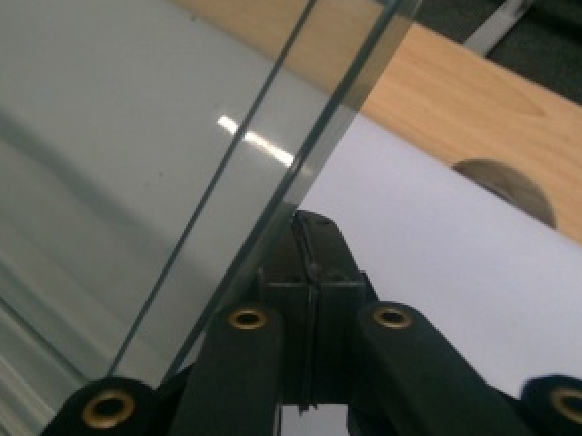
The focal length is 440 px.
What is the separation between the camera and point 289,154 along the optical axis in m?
0.164

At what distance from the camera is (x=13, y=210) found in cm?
13.6

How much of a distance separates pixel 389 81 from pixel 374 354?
0.184m

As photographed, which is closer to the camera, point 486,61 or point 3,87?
point 3,87

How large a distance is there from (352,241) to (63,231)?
0.313 ft

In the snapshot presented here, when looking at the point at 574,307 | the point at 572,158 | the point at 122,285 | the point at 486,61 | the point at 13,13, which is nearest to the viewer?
the point at 122,285

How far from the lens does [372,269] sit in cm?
14.7

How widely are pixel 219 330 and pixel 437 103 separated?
18.5 centimetres

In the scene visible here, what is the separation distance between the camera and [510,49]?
4.222 feet

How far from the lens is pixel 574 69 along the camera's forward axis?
4.188 feet

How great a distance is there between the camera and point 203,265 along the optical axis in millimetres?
137

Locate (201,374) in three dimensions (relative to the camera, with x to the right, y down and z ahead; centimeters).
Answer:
(-1.2, 2.1, 5.9)

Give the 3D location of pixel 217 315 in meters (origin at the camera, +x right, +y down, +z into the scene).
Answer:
(-0.012, 0.016, 0.072)

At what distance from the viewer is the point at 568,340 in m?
0.144

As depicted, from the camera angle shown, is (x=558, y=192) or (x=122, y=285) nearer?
(x=122, y=285)

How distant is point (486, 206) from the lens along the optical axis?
16.5 cm

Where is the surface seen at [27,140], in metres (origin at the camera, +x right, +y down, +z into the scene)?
(-0.096, -0.028, 0.151)

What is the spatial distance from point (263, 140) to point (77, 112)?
0.236ft

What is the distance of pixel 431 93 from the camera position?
22.1cm

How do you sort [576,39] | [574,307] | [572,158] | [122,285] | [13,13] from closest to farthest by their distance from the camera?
[122,285] < [574,307] < [13,13] < [572,158] < [576,39]

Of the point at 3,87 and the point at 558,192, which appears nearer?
the point at 3,87

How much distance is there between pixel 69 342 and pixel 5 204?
0.176 ft
